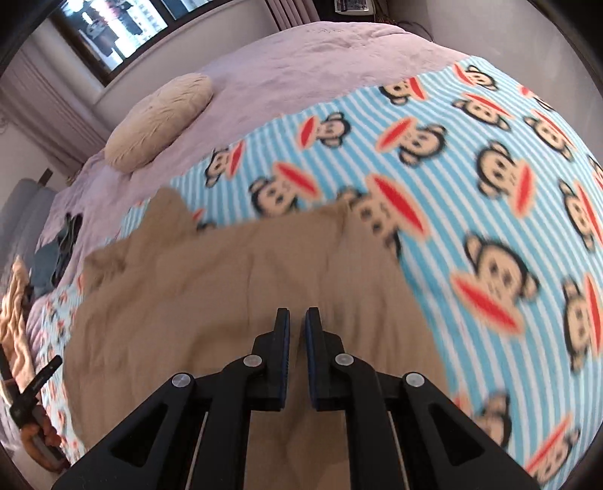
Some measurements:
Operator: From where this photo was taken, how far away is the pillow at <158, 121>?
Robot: 0.382 meters
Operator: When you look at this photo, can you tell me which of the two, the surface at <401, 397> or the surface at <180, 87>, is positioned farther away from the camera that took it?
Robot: the surface at <180, 87>
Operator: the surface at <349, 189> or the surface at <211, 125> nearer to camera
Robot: the surface at <349, 189>
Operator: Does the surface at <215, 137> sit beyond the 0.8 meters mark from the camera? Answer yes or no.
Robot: no
